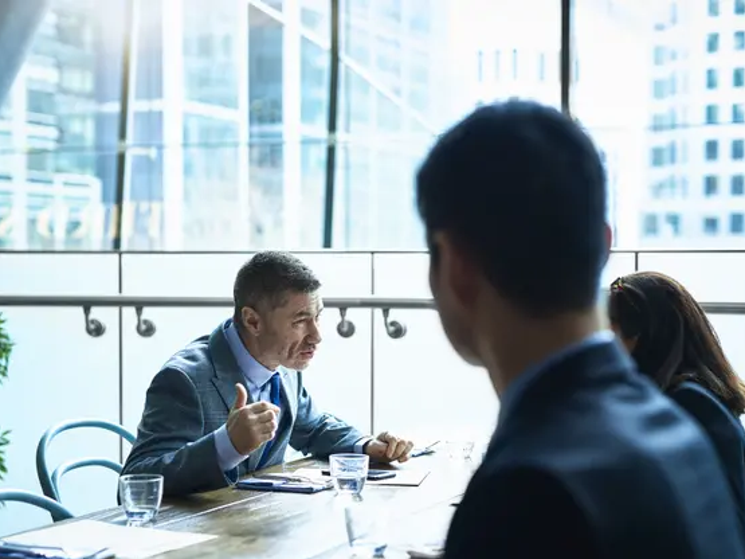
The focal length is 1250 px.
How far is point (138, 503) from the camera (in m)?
2.35
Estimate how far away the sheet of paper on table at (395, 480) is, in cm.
300.4
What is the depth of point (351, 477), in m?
2.66
